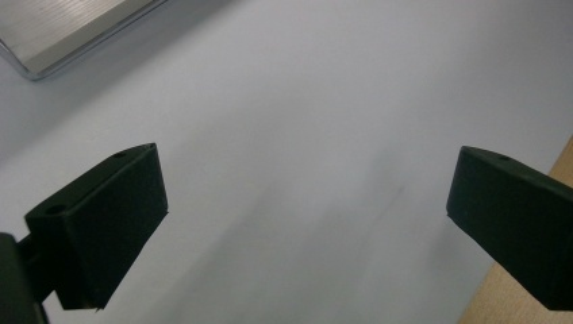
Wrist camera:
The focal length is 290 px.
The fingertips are 24 millimetres off the table.
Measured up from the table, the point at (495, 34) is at 0 millimetres.
